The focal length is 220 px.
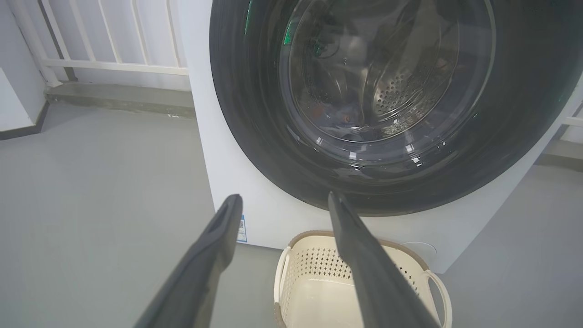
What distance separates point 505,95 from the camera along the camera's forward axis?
295 millimetres

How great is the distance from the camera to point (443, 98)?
0.332 meters

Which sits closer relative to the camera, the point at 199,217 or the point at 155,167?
the point at 199,217

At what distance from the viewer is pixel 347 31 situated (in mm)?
304

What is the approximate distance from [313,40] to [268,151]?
18.8 cm

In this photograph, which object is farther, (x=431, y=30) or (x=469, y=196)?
(x=469, y=196)

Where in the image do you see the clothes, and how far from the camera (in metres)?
(340, 119), 0.379 metres

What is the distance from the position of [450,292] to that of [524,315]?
179mm

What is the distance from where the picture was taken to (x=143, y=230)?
0.652 metres

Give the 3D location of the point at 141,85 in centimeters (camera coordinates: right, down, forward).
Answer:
(-95.9, -56.7, 136.3)

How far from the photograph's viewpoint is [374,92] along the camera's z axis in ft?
1.134

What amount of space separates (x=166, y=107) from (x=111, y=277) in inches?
40.03

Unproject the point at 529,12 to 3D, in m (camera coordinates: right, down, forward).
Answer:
(0.279, -0.194, 0.239)

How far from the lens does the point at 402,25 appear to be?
0.949 ft

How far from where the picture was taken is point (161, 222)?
0.683 metres

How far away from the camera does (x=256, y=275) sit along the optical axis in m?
0.565

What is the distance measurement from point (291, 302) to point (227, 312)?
0.478 feet

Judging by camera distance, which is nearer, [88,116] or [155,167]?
[155,167]
